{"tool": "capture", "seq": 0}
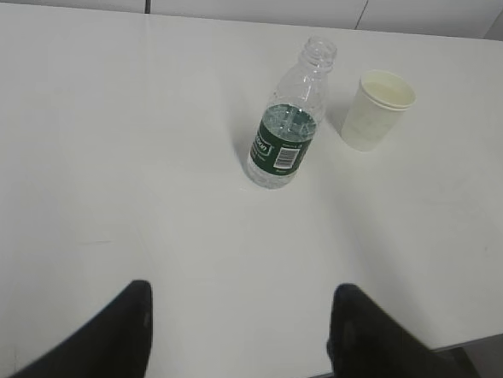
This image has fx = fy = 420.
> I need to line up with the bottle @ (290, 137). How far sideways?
right: 47 millimetres
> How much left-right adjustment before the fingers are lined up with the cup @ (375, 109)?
right: 160 millimetres
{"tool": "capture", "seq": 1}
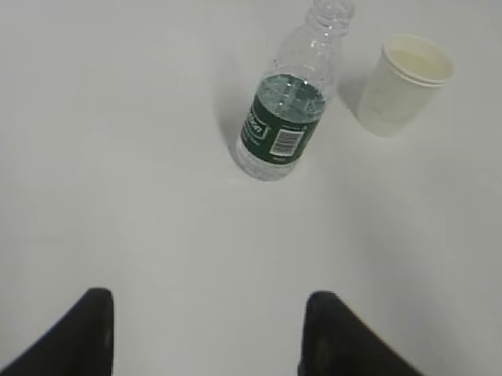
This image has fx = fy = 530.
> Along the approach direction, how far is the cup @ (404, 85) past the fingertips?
approximately 402 millimetres
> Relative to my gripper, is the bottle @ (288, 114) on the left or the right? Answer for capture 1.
right
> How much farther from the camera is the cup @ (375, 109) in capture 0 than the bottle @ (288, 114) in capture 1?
87 millimetres
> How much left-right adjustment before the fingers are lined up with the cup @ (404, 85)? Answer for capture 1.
right: 184 millimetres
